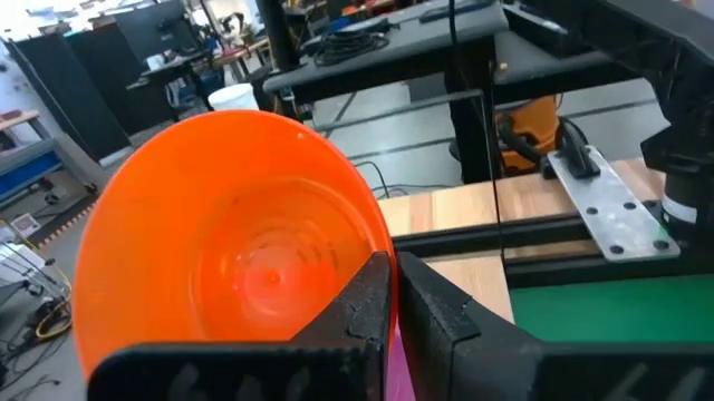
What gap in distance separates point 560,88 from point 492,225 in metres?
0.355

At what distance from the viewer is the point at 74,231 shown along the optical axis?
125.36 inches

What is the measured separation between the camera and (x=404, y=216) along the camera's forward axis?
0.452 meters

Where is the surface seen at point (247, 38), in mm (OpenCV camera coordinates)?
(-1371, -2012, 4356)

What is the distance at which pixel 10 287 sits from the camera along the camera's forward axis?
2.424m

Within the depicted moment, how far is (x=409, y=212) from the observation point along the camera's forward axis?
1.495ft

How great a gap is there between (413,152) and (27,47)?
183.82 inches

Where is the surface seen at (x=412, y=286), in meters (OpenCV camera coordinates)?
(0.012, 0.019, 0.082)

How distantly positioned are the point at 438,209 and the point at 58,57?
5633 millimetres

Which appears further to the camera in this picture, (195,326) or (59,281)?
(59,281)

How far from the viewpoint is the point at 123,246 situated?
5.29 inches

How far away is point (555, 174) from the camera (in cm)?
41.9

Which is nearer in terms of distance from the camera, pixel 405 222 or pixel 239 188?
pixel 239 188

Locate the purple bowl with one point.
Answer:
[393,359]

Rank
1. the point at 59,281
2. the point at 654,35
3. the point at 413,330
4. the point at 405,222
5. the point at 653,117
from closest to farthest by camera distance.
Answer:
the point at 413,330 < the point at 654,35 < the point at 405,222 < the point at 653,117 < the point at 59,281

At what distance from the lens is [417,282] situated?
0.271ft

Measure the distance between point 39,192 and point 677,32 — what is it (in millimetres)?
5036

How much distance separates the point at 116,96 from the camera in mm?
4648
